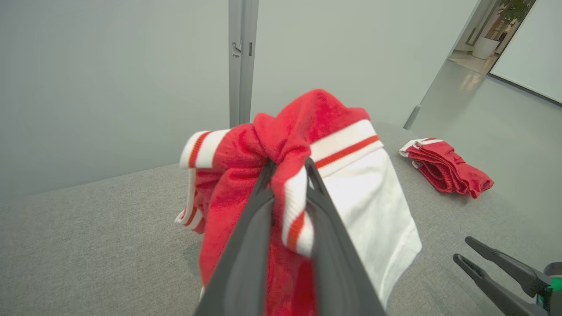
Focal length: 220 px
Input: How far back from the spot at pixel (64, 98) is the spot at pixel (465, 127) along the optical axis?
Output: 1.336 meters
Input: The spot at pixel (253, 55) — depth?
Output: 0.602 meters
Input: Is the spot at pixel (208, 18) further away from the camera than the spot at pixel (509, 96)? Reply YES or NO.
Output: NO
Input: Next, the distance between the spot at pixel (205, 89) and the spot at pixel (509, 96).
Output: 3.692 meters
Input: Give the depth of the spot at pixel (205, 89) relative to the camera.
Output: 0.588 meters
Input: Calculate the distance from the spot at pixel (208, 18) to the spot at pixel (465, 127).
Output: 2.172 meters
